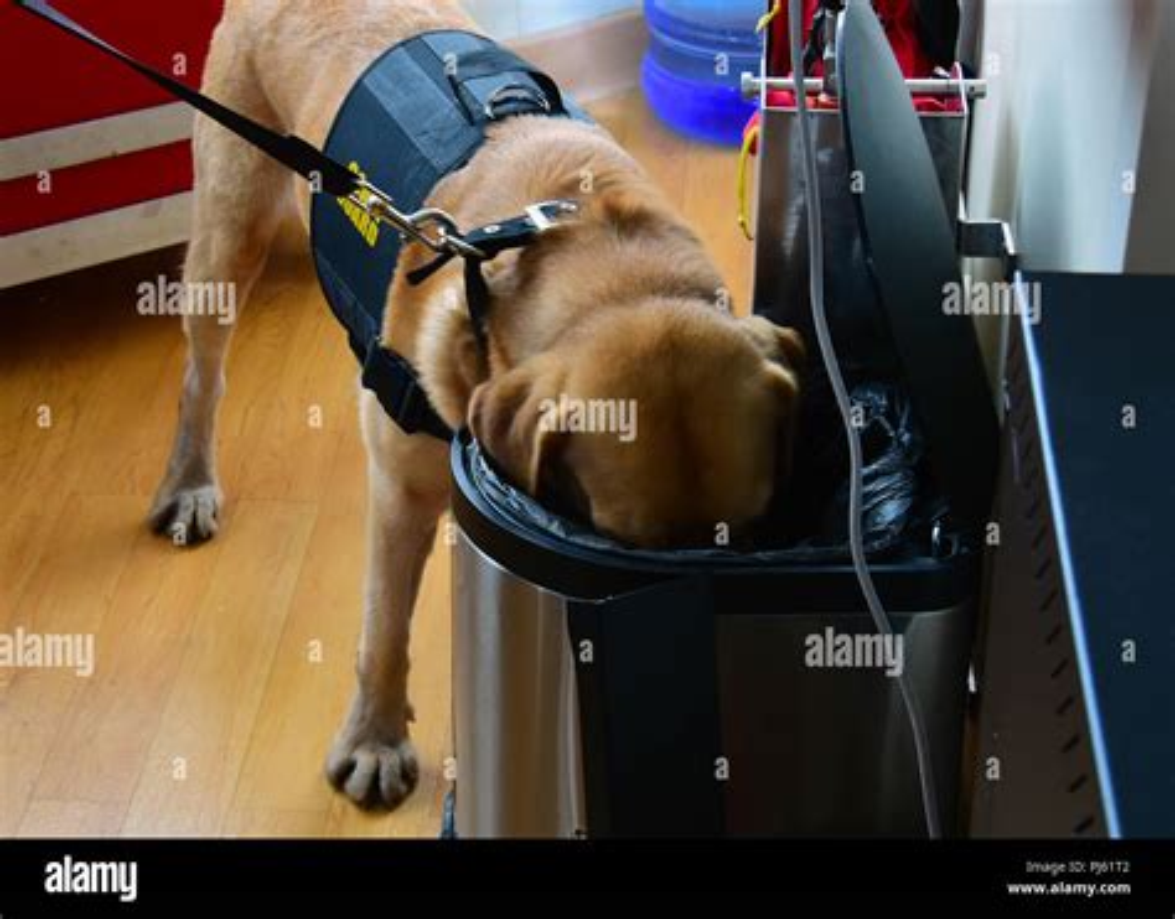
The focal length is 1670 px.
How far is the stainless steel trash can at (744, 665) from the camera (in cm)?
118.9
